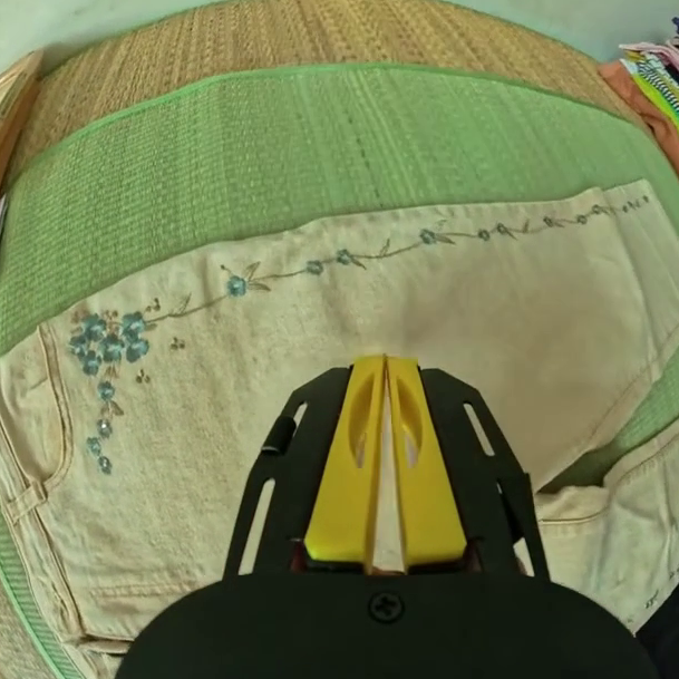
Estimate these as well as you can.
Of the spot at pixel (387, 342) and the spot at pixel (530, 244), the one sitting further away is the spot at pixel (530, 244).
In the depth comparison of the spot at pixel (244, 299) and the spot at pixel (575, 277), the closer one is the spot at pixel (244, 299).
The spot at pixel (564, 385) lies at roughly 11.8 inches from the camera.
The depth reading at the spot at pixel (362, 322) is 11.6 inches.
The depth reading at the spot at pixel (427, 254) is 12.7 inches.
